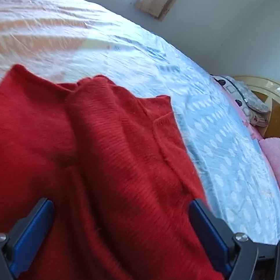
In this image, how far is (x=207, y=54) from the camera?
6.717 feet

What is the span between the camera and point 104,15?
749 mm

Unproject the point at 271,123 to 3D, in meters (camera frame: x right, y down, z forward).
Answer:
(1.179, -0.165, 1.276)

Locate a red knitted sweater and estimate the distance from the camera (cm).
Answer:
(73,162), 13.6 cm

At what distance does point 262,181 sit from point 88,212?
26.74 inches

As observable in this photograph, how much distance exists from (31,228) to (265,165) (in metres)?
0.964

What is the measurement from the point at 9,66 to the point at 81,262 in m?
0.240

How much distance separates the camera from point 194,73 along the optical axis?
0.931 metres

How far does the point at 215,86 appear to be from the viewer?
1.151 metres

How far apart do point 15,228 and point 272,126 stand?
1.731m

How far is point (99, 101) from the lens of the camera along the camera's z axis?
140mm

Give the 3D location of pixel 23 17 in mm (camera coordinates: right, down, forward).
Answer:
(-259, -300, 282)

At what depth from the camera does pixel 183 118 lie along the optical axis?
403 mm

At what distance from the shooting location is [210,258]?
7.3cm

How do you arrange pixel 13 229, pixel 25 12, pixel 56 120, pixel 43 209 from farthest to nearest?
1. pixel 25 12
2. pixel 56 120
3. pixel 43 209
4. pixel 13 229

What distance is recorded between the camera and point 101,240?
0.315 feet

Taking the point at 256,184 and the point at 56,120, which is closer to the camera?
the point at 56,120

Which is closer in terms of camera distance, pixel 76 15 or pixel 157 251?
pixel 157 251
